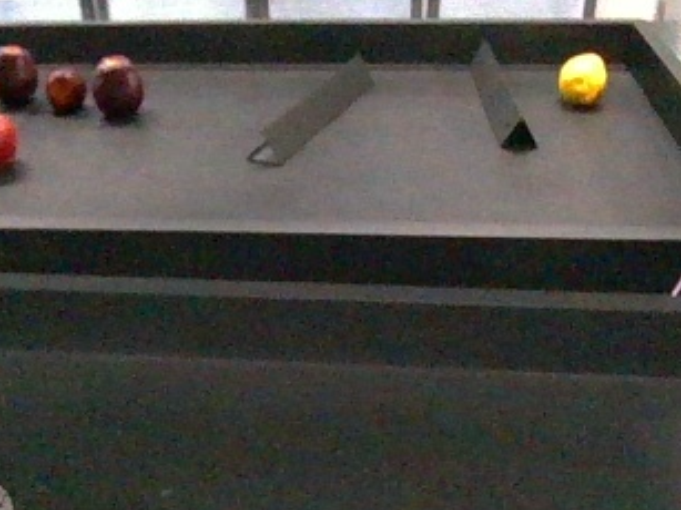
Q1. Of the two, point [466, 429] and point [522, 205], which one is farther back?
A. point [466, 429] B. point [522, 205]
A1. B. point [522, 205]

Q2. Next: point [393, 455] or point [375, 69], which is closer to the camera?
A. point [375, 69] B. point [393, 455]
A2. B. point [393, 455]

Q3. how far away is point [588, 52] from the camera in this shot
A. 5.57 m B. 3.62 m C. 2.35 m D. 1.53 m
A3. D. 1.53 m

